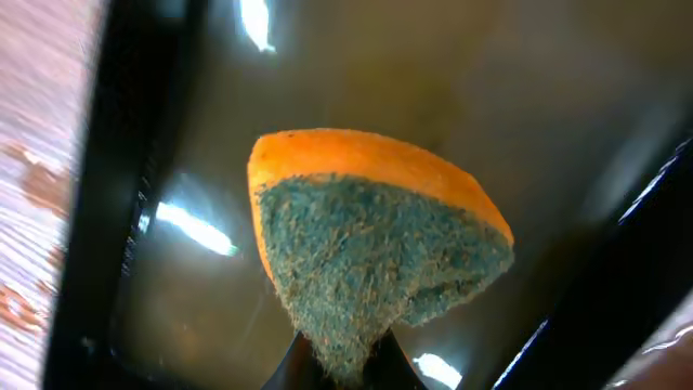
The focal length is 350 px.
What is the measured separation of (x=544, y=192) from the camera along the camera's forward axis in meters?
0.133

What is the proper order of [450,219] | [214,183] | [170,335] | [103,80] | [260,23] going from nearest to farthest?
[450,219], [103,80], [260,23], [214,183], [170,335]

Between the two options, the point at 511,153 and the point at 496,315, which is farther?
the point at 496,315

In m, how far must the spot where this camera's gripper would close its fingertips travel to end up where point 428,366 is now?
0.090

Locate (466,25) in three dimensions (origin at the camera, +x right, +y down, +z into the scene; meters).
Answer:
(0.041, -0.058, 0.120)

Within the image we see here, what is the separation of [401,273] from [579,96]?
4.02 inches

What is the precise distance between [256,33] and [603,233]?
0.496 feet

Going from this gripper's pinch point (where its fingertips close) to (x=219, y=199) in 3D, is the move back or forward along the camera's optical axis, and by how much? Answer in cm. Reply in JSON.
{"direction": "forward", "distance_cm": 5.3}

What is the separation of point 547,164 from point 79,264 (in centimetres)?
17.8

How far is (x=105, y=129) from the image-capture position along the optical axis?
11.3cm

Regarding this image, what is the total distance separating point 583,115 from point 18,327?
283 mm

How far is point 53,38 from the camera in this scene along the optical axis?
0.450ft

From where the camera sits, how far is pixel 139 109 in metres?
0.125

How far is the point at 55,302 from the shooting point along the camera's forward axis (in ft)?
0.415

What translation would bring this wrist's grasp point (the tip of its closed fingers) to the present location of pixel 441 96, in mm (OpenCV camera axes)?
(35, -70, 32)

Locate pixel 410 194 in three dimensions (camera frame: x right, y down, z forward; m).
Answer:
(0.013, 0.000, 0.070)

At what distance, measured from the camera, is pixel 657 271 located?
0.111 m

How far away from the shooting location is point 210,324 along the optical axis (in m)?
0.168

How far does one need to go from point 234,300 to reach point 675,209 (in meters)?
0.173

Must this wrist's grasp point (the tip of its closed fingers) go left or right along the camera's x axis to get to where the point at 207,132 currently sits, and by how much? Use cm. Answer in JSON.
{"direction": "left", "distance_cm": 5.5}

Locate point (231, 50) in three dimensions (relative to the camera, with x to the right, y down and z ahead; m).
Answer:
(-0.043, -0.054, 0.129)

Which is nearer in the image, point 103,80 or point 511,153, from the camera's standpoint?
point 103,80

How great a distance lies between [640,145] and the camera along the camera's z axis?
12.5cm

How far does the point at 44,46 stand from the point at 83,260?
87mm

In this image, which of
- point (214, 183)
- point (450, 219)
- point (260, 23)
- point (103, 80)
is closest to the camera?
point (450, 219)

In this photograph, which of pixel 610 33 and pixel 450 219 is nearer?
pixel 450 219

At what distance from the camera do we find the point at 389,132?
0.133m
